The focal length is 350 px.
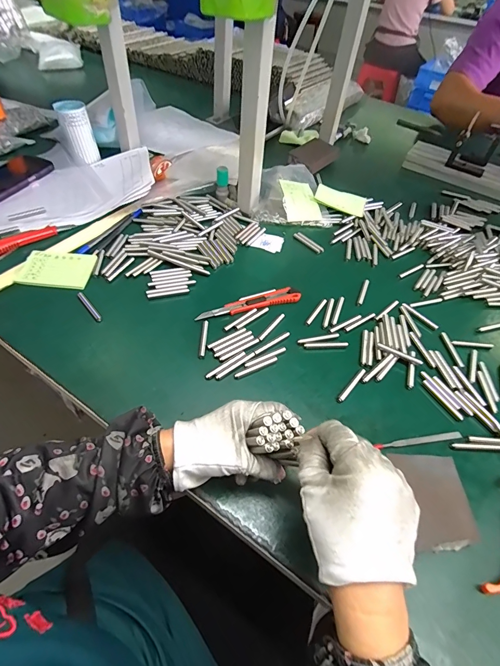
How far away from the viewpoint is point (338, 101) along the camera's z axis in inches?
30.19

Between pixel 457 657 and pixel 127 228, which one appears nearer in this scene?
pixel 457 657

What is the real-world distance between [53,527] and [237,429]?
0.557ft

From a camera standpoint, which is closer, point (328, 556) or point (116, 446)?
point (328, 556)

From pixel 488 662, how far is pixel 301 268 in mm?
476

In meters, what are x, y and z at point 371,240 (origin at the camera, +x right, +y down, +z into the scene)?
(0.219, -0.166, 0.626)

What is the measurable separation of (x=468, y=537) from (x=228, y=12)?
0.588 m

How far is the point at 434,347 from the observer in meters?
0.474

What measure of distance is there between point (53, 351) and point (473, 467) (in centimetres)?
50.0

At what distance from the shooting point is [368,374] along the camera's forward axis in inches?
17.09

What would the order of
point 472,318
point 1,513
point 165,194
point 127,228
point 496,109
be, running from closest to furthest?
point 1,513
point 472,318
point 127,228
point 165,194
point 496,109

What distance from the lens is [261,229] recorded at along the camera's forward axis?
0.622 m

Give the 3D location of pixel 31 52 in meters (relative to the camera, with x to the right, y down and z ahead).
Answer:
(-0.801, -1.029, 1.277)

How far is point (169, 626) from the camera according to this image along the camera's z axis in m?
0.404

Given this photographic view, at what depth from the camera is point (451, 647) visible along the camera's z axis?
0.912 feet

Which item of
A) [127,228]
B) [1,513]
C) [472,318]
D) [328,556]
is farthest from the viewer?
[127,228]

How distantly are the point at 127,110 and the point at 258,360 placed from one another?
1.949ft

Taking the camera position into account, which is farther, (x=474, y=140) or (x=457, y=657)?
(x=474, y=140)

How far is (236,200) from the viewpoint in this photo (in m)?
0.658

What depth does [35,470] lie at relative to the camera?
28.3 cm

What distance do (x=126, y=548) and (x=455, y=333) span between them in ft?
1.762

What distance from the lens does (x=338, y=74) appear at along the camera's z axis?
2.396ft

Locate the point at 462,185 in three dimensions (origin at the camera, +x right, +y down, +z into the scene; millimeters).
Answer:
(473, -327, 774)
